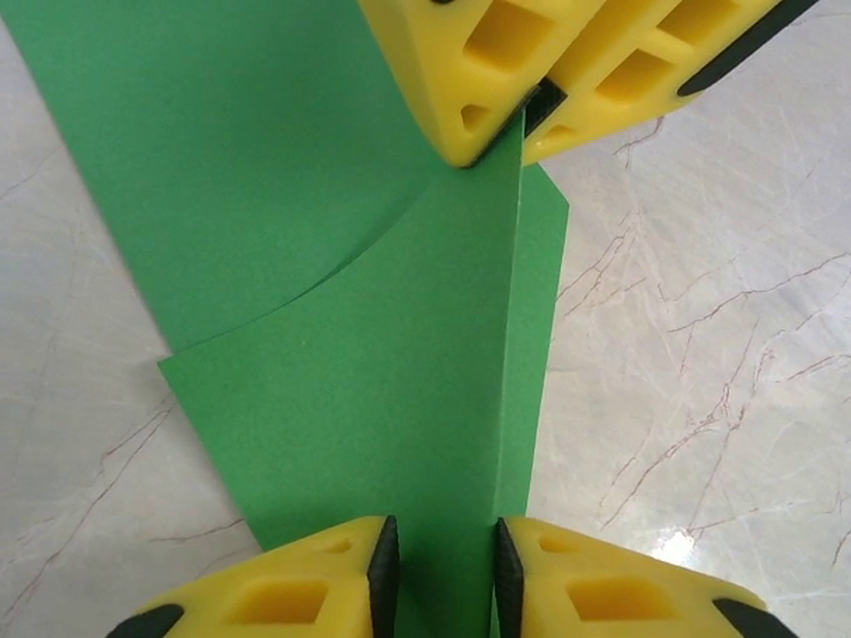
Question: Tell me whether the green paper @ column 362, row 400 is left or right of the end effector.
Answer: Pretty sure it's left.

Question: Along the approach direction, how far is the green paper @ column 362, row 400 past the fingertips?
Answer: Approximately 2.1 centimeters.

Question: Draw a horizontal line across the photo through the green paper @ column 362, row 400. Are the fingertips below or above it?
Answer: In the photo, the fingertips are below the green paper @ column 362, row 400.

